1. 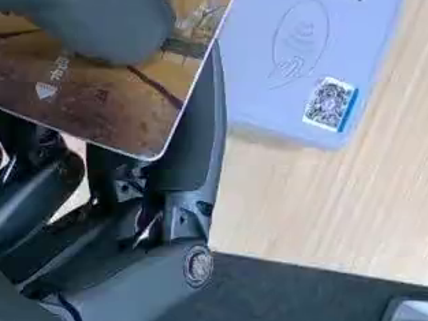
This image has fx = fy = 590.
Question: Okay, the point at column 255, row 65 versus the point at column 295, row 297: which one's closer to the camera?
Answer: the point at column 255, row 65

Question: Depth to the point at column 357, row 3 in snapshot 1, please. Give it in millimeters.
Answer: about 264 mm

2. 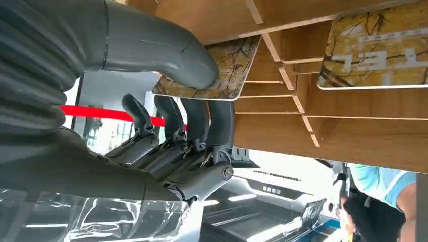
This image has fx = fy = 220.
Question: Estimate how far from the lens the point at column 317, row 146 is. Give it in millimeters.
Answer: about 193 mm

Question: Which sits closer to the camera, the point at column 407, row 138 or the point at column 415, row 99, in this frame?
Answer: the point at column 415, row 99

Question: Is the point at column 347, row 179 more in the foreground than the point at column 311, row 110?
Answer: no

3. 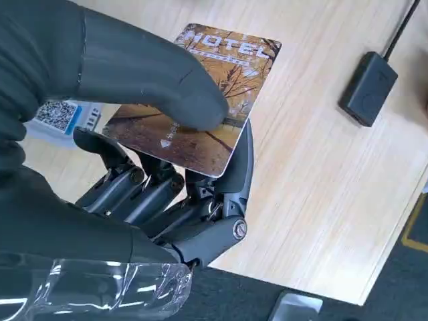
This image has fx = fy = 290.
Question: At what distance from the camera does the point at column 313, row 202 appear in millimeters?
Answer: about 345 mm

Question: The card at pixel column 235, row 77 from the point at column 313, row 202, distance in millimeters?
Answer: about 251 mm

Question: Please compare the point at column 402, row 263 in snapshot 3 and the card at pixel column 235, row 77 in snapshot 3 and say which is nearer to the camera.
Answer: the card at pixel column 235, row 77 in snapshot 3

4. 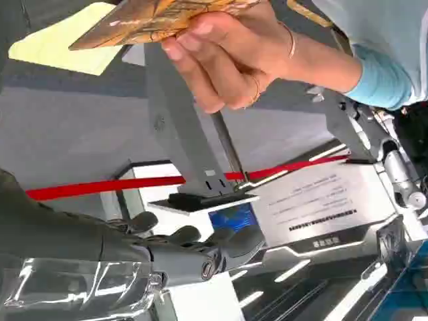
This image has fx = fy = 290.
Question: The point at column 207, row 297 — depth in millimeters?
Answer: about 2867 mm

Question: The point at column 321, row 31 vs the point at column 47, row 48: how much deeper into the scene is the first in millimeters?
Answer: about 1769 mm

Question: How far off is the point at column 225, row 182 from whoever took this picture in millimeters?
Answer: about 1324 mm

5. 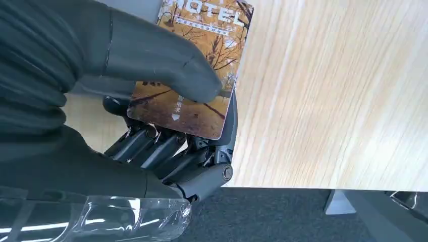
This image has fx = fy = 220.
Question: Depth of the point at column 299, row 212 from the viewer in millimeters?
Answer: about 1330 mm

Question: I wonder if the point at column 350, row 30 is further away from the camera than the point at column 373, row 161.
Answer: no

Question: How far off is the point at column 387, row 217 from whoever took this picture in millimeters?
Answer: about 1080 mm

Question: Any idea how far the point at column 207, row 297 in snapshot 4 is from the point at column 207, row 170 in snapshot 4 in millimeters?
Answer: about 2047 mm

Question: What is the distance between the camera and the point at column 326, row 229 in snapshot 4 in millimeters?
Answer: about 4727 mm

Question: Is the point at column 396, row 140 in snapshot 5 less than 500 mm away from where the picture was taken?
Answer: yes

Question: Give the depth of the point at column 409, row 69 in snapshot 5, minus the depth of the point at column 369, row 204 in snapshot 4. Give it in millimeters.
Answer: -4304 mm

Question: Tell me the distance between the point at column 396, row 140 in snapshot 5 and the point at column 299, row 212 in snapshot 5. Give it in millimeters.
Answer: about 1224 mm

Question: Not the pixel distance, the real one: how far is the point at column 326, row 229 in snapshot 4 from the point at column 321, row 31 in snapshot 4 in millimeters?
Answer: about 3377 mm

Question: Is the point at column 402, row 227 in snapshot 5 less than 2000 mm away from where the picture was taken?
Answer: yes

